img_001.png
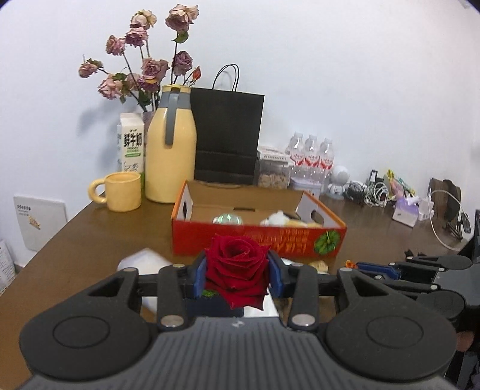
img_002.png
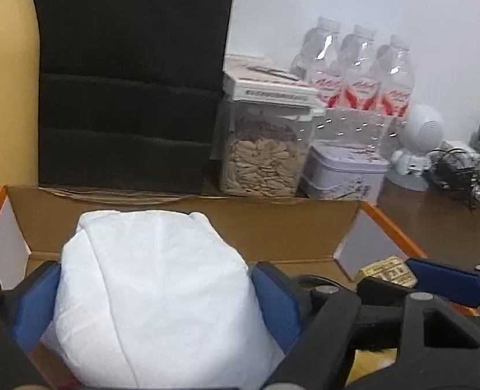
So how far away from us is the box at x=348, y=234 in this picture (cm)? Measured from the camera, the box at x=348, y=234 is 41.8 centimeters away.
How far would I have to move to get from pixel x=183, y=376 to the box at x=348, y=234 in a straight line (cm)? Pixel x=183, y=376 and the box at x=348, y=234 sit about 32.9 centimeters from each other.
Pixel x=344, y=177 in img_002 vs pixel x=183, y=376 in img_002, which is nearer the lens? Comparing pixel x=344, y=177 in img_002 and pixel x=183, y=376 in img_002, the smaller distance from the camera belongs to pixel x=183, y=376 in img_002.
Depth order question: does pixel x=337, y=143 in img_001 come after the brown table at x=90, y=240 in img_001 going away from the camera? yes
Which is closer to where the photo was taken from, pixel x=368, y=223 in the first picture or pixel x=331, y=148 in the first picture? Of pixel x=368, y=223 in the first picture and pixel x=331, y=148 in the first picture, the lower depth value goes to pixel x=368, y=223 in the first picture.
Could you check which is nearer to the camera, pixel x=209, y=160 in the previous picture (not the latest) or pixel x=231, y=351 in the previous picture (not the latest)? Of pixel x=231, y=351 in the previous picture (not the latest) and pixel x=209, y=160 in the previous picture (not the latest), the one nearer the lens is pixel x=231, y=351 in the previous picture (not the latest).
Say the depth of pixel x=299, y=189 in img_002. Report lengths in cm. The estimated depth of pixel x=299, y=189 in img_002 from the camera is 56.8 centimeters.
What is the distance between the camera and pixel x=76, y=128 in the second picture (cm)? Pixel x=76, y=128 in the second picture appears at a camera distance of 44.7 centimeters.
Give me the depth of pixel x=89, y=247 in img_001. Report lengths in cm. The estimated depth of pixel x=89, y=247 in img_001 from the camera is 34.0 centimeters.
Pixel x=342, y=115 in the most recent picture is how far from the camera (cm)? The camera sees pixel x=342, y=115 in the most recent picture at a depth of 59.5 centimeters.
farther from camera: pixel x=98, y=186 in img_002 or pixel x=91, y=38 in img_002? Between pixel x=98, y=186 in img_002 and pixel x=91, y=38 in img_002, the greater distance from the camera belongs to pixel x=98, y=186 in img_002.
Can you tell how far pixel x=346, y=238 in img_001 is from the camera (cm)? The photo places pixel x=346, y=238 in img_001 at a depth of 50.9 centimeters.
